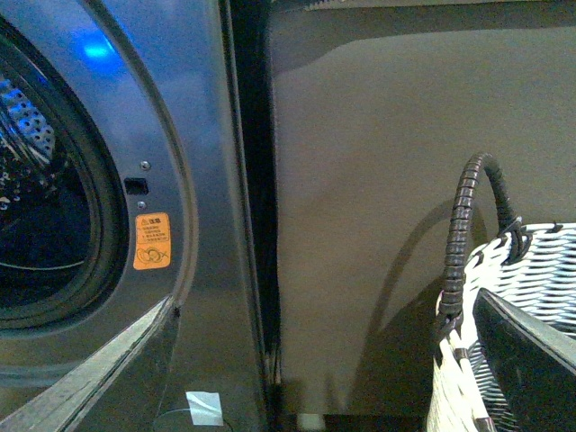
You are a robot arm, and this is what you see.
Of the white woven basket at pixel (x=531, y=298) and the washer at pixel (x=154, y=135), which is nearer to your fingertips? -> the washer
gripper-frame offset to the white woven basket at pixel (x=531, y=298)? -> 22.7 cm right / 16.8 cm down / 18.5 cm forward
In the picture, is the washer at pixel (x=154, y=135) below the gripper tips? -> no
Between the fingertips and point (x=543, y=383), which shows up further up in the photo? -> the fingertips
